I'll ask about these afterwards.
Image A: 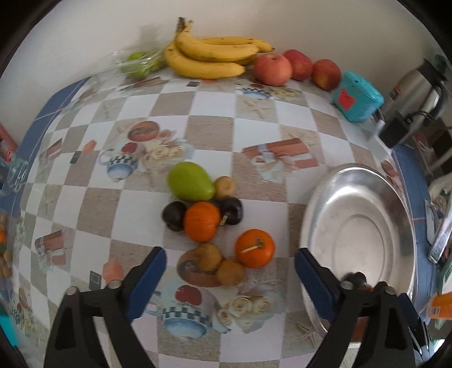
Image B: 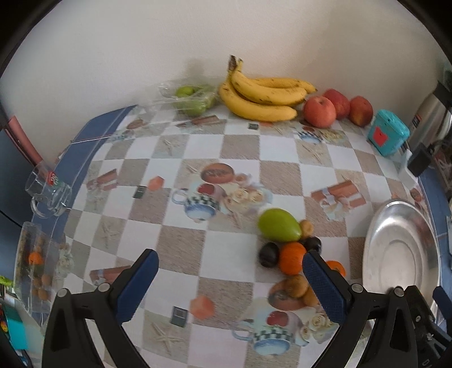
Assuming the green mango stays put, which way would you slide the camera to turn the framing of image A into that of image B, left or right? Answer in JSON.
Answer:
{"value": "left"}
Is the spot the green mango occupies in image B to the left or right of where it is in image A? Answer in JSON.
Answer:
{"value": "right"}
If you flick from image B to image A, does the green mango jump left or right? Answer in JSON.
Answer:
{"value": "left"}
